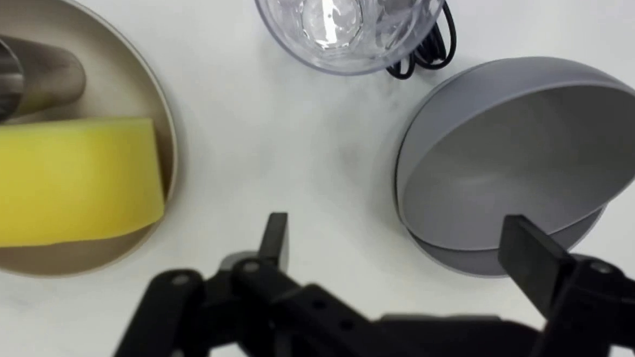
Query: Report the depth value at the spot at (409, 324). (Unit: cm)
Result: 9.4 cm.
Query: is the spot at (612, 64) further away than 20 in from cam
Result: Nope.
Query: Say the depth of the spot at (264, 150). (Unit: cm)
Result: 36.0 cm.
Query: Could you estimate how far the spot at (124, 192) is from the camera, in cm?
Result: 24.6 cm.
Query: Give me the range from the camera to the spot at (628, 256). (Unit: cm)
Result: 38.9 cm.
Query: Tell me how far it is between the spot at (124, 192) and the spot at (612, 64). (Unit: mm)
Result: 404 mm.
